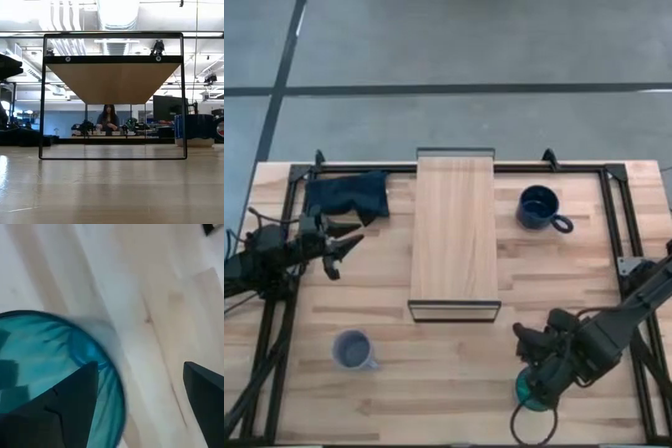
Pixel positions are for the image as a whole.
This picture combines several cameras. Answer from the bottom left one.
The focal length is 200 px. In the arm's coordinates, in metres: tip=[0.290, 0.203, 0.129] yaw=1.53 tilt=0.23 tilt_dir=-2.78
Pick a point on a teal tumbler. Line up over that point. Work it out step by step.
Teal tumbler: pixel (22, 379)
Going straight down, the gripper lands at: (147, 334)
Offset right in the image ≈ -0.156 m
Offset up in the image ≈ -0.057 m
Image right, in the arm's axes = (cos(yaw), sin(yaw)) = (cos(1.53), sin(1.53)) = (0.041, 0.999)
Image up, in the arm's axes = (-sin(yaw), cos(yaw)) = (-0.999, 0.041)
Move = offset right · image right + offset up · image up = -0.156 · (0.041, 0.999) + (-0.057) · (-0.999, 0.041) = (0.051, -0.158) m
Goal = tip + move = (0.290, 0.203) + (0.051, -0.158) = (0.341, 0.045) m
Distance to move = √(0.051² + (-0.158)²) = 0.166 m
Lined up before the move (within 0.02 m)? 0.166 ≥ 0.02, so no
